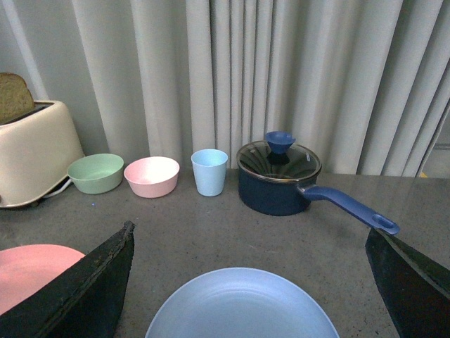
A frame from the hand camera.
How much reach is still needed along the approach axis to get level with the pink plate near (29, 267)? 20.6 cm.
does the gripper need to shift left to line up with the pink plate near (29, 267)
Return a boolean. True
